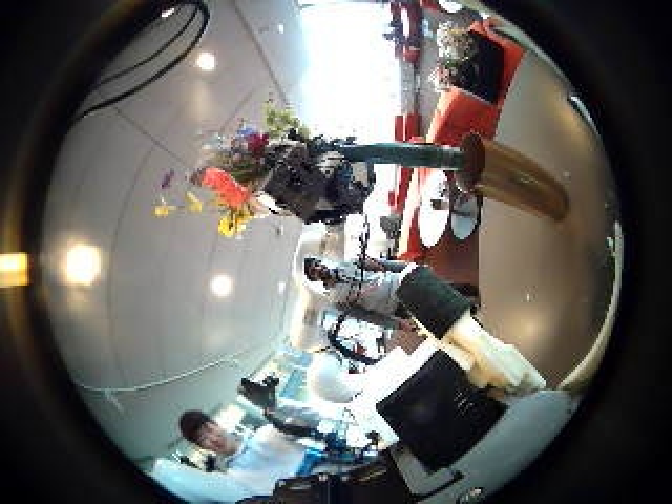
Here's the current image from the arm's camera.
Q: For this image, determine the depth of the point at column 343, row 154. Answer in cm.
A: 19.9
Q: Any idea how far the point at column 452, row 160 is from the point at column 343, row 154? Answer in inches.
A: 6.2
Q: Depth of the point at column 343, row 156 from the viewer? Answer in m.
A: 0.197
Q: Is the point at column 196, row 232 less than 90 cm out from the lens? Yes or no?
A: no
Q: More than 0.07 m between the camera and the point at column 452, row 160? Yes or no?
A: yes
